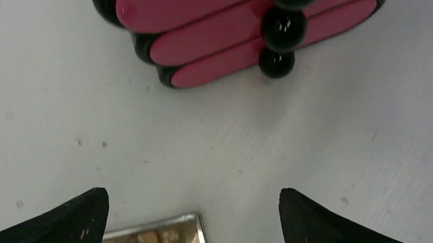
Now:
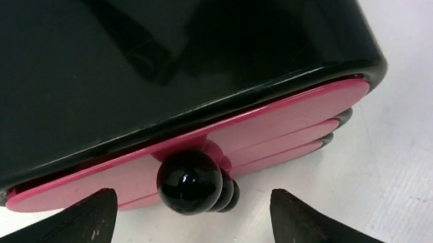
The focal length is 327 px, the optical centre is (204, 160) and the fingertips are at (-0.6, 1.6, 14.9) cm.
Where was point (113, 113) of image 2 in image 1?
out of view
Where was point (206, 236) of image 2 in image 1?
[255, 113]
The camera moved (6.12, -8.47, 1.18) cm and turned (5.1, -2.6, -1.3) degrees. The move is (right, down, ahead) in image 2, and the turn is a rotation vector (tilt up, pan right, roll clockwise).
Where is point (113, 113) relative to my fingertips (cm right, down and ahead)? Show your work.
Match in image 1: out of view, so can't triangulate
Estimated depth ~ 13.0 cm
Right of the camera = (x - centre x) * depth / focal length = (113 - 204) * 13.0 / 327 = -3.6 cm
Down from the camera = (y - centre y) * depth / focal length = (113 - 160) * 13.0 / 327 = -1.9 cm
Offset = (right, down, depth) - fingertips = (-3.6, -1.9, 13.0) - (-0.6, 1.6, 14.9) = (-3.0, -3.5, -1.9) cm
Would the fingertips close on that exact spot? no
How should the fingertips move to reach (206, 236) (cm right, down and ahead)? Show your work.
Match in image 1: (255, 113)
Lens distortion: small
Corrected for the turn = (255, 113) rotated by (-5.1, 2.6, 1.3) degrees = (271, 143)
Disparity in y = 143 - 236 = -93 px
Pixels from centre = 143 - 160 = -17 px
Depth = (focal length * move down - pixels from centre * move ahead) / disparity = (327 * (-8.47) - (-17) * 1.18) / (-93) = (-2769.69 - (-20.06)) / (-93) = -2749.63 / (-93) = 29.6 cm
Right of the camera = (x - centre x) * depth / focal length = (206 - 204) * 29.6 / 327 = 0.2 cm
Down from the camera = (y - centre y) * depth / focal length = (236 - 160) * 29.6 / 327 = 6.9 cm
Offset = (right, down, depth) - fingertips = (0.2, 6.9, 29.6) - (-0.6, 1.6, 14.9) = (0.8, 5.3, 14.7) cm
Would the fingertips close on that exact spot? no
